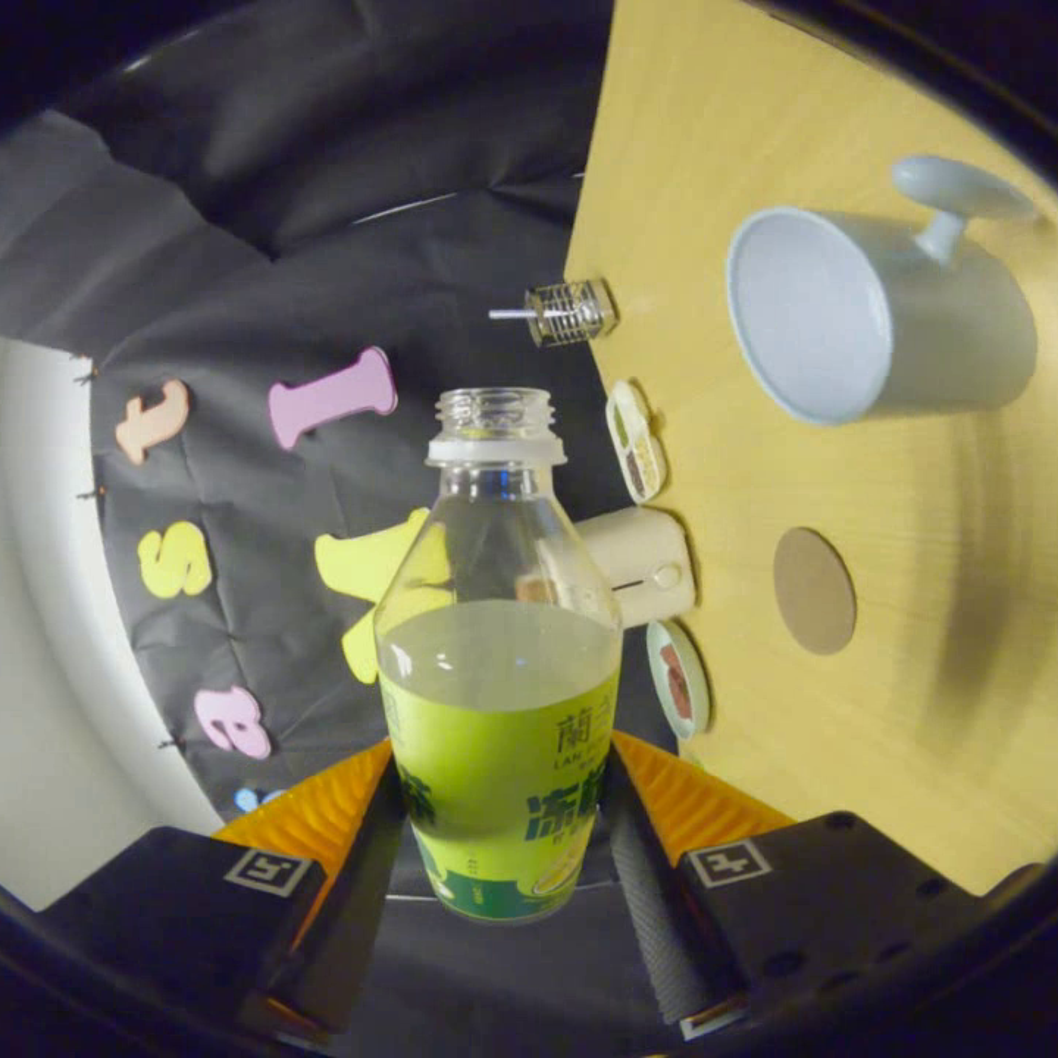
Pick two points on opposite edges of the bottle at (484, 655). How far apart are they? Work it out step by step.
Real size ~ 5.4 cm
Edge pixels: (378, 655), (619, 655)
Apparent size = 619 - 378 = 241 px
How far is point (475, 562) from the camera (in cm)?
9.7
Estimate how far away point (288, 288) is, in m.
0.804
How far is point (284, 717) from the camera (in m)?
0.919
